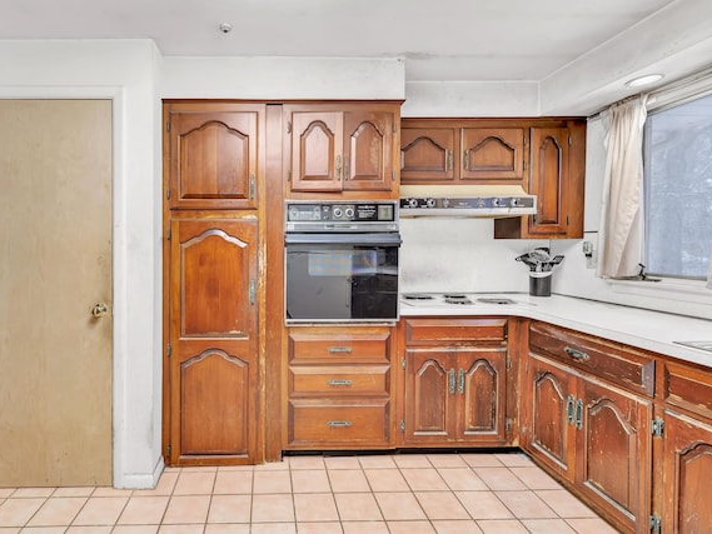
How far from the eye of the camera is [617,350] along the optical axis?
7.13 feet

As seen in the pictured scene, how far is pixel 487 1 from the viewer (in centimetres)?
226

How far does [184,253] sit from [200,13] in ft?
4.10

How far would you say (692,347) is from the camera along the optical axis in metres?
1.82

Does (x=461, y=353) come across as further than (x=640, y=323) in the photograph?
Yes

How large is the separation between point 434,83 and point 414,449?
2338mm

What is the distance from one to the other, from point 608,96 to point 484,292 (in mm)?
1496

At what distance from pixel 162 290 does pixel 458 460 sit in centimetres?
199

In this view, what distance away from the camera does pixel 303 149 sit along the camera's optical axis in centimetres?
297

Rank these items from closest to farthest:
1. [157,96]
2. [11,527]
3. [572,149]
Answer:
1. [11,527]
2. [157,96]
3. [572,149]

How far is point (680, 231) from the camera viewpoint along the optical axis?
277 cm

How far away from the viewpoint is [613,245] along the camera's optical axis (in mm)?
3006

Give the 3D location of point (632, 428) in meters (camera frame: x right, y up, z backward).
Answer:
(1.13, -0.66, -2.10)

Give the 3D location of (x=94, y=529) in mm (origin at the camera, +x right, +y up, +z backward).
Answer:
(-1168, -1173, -2283)

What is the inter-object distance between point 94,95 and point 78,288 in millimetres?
1001

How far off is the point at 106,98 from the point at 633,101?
9.41ft

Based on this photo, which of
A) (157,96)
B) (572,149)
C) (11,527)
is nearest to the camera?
(11,527)

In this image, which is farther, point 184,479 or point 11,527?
point 184,479

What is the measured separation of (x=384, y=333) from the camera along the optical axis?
9.92ft

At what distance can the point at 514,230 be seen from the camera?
11.4ft

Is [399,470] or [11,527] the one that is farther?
[399,470]

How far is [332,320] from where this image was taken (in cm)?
298

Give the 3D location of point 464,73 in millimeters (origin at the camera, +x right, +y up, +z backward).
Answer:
(680, 1212, -3200)
